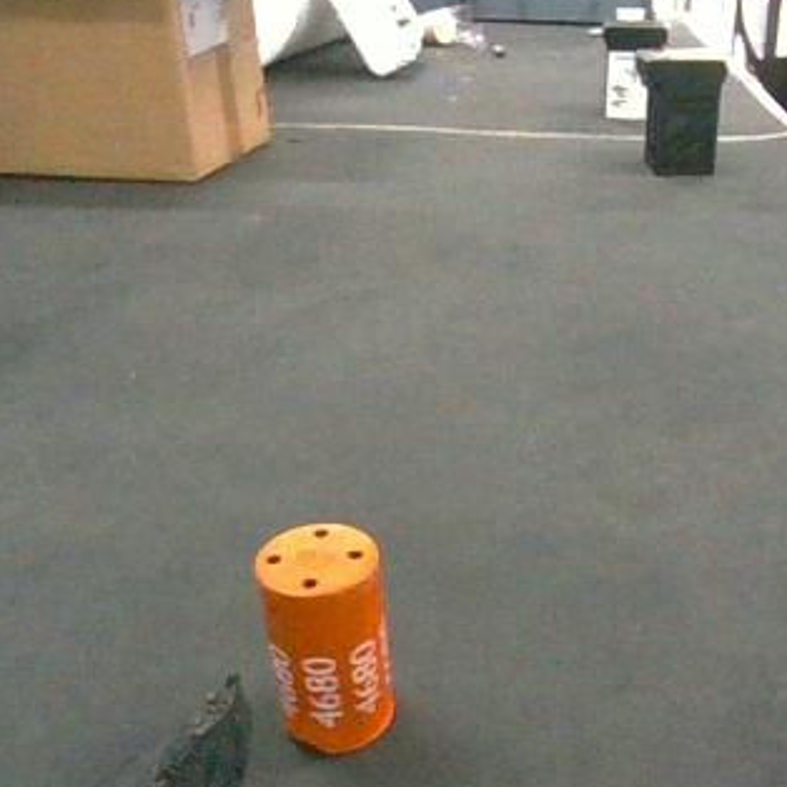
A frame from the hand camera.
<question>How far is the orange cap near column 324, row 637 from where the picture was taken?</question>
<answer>36.0 cm</answer>
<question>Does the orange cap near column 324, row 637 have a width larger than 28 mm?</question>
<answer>Yes</answer>
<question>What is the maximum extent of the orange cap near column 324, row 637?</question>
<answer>9.0 cm</answer>
